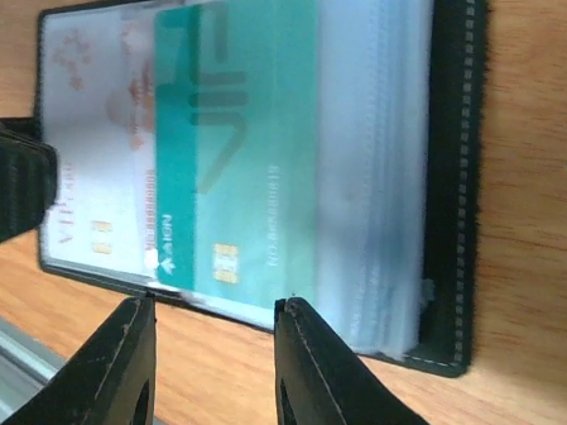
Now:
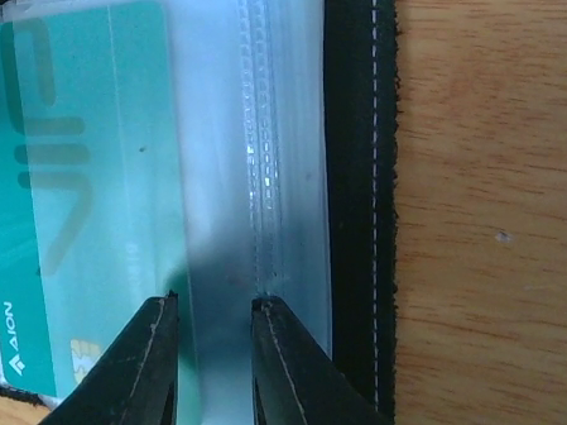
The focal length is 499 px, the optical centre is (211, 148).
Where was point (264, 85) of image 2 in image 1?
[383, 45]
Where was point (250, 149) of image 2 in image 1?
[370, 95]
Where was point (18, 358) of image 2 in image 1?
[169, 260]
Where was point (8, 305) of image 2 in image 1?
[167, 217]
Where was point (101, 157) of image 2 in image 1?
[255, 100]
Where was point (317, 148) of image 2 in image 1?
[421, 92]
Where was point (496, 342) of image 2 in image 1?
[564, 255]
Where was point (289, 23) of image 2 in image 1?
[405, 0]
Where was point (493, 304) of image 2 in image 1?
[562, 223]
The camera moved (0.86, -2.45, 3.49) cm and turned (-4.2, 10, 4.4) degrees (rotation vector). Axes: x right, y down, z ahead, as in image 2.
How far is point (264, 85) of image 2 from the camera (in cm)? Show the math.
In image 1: (383, 45)
Lens distortion: small
With the camera's turn undone = (383, 45) rotated by (4.2, -10, -4.4) degrees = (283, 2)
Shift in y = 2 − 85 = -83 px
Pixels from centre = 2 − 148 = -146 px
Depth = (focal length × move down − pixels from centre × move ahead) ÷ shift = (499 × (-2.45) − (-146) × 3.49) ÷ (-83) = (-1222.55 − (-509.54)) ÷ (-83) = -713.01 ÷ (-83) = 8.6 cm
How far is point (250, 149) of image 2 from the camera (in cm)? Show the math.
In image 1: (370, 95)
Lens distortion: small
With the camera's turn undone = (370, 95) rotated by (4.2, -10, -4.4) degrees = (274, 52)
Shift in y = 52 − 149 = -97 px
Pixels from centre = 52 − 148 = -96 px
Depth = (focal length × move down − pixels from centre × move ahead) ÷ shift = (499 × (-2.45) − (-96) × 3.49) ÷ (-97) = (-1222.55 − (-335.04)) ÷ (-97) = -887.51 ÷ (-97) = 9.1 cm
